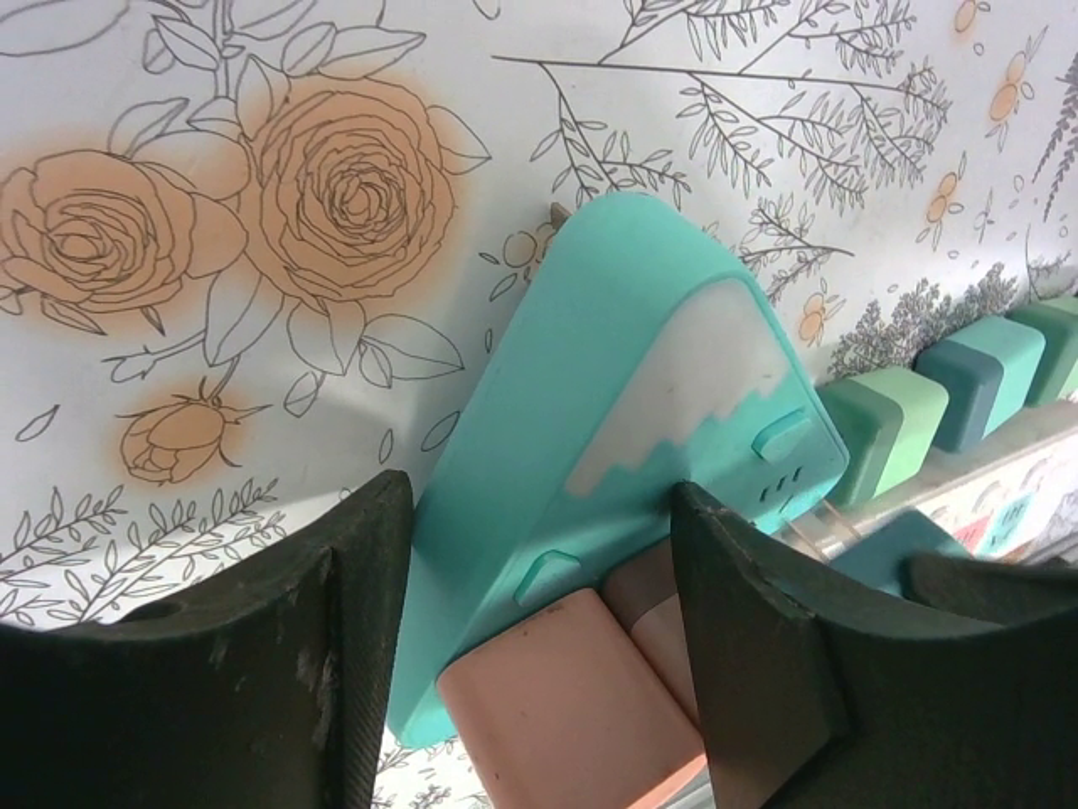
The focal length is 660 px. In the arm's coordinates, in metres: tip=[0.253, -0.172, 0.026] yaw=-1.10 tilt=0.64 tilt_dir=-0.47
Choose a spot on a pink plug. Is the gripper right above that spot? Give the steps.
Pink plug: pixel (565, 698)
Where the gripper would land: (538, 489)
Gap right in the picture ≈ -0.013 m, after correcting for the viewing angle (in raw pixels, the point is right of the landing spot)
Gap up in the picture ≈ -0.026 m
Picture right, in the arm's axes = (cos(yaw), sin(yaw)) = (cos(-1.10), sin(-1.10)) = (0.454, -0.891)
Picture up, in the arm's axes = (-sin(yaw), cos(yaw)) = (0.891, 0.454)
Move = gap right × picture right + gap up × picture up = -0.013 × (0.454, -0.891) + (-0.026) × (0.891, 0.454) = (-0.029, 0.000) m
New position = tip + move = (0.253, -0.172) + (-0.029, 0.000) = (0.224, -0.172) m
Distance to move = √((-0.029)² + 0.000²) = 0.029 m
Lined up (within 0.02 m)? 0.029 ≥ 0.02, so no
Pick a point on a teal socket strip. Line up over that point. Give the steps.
Teal socket strip: pixel (624, 407)
Where the gripper would land: (538, 489)
Gap right in the picture ≈ 0.003 m
Gap up in the picture ≈ 0.032 m
Picture right, in the arm's axes = (cos(yaw), sin(yaw)) = (cos(-1.10), sin(-1.10)) = (0.454, -0.891)
Picture up, in the arm's axes = (-sin(yaw), cos(yaw)) = (0.891, 0.454)
Move = gap right × picture right + gap up × picture up = 0.003 × (0.454, -0.891) + 0.032 × (0.891, 0.454) = (0.030, 0.012) m
New position = tip + move = (0.253, -0.172) + (0.030, 0.012) = (0.283, -0.160) m
Distance to move = √(0.030² + 0.012²) = 0.032 m
Lined up already (within 0.02 m)? 0.032 ≥ 0.02, so no
